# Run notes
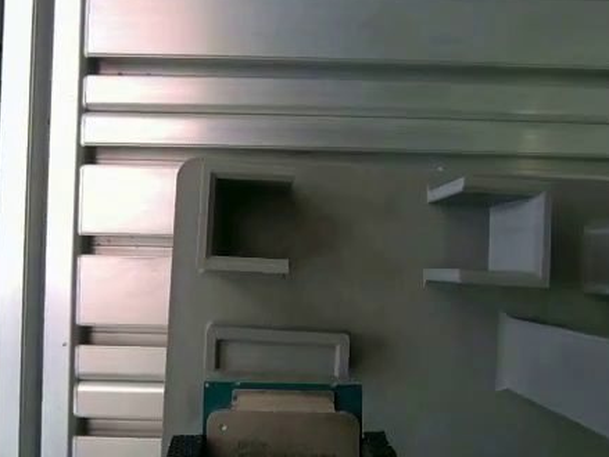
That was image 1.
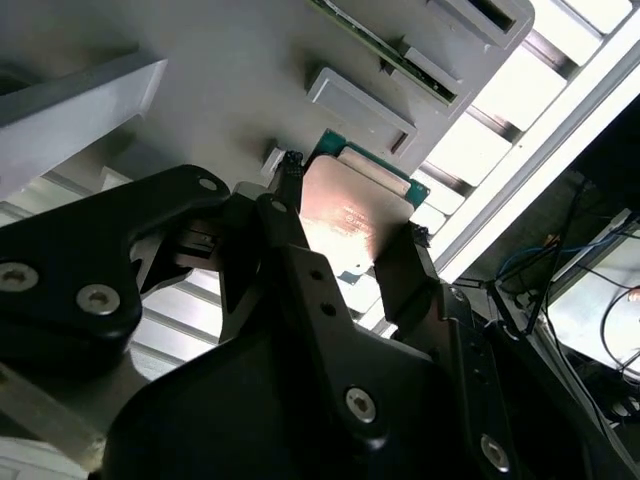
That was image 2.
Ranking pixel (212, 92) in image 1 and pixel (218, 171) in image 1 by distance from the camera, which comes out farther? Pixel (212, 92) in image 1
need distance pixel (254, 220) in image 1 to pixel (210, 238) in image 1 42 mm
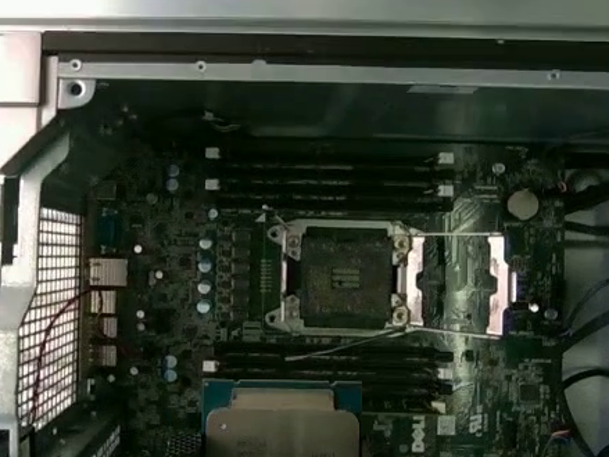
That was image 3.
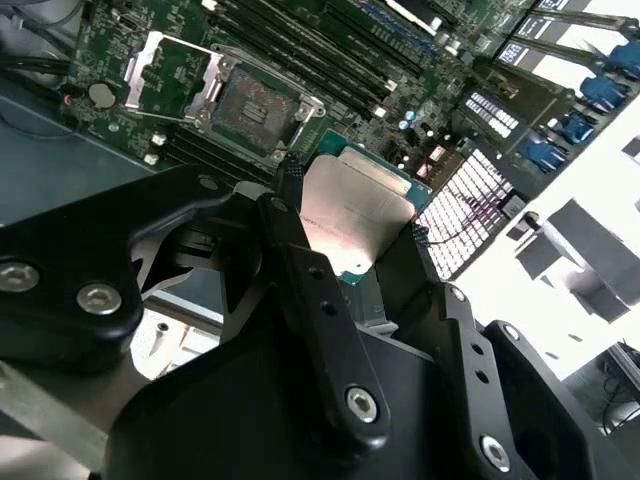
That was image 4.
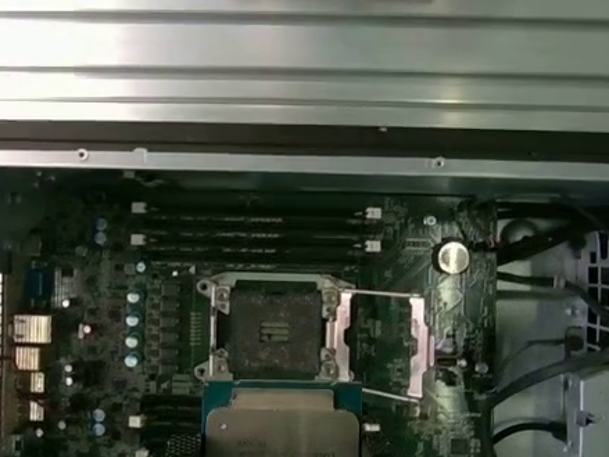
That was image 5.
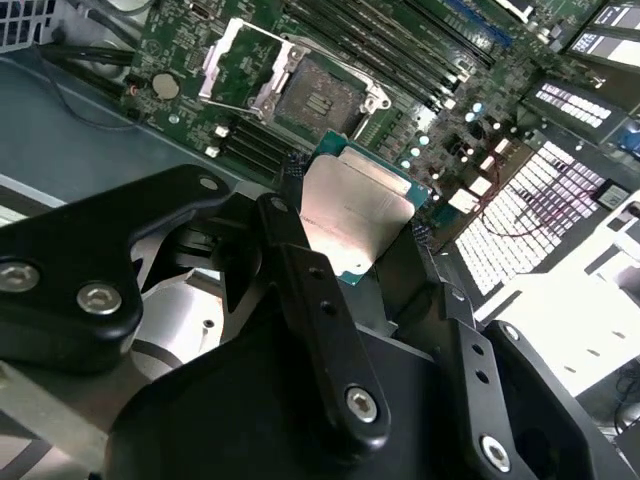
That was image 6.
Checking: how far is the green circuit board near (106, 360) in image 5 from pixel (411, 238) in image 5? 215 mm
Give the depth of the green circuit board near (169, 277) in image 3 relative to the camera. 355 mm
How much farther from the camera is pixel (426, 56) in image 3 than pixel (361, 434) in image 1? 65 mm
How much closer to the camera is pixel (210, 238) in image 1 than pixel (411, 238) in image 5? 171 mm
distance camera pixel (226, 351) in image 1 222 mm
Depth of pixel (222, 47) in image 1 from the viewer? 244 mm
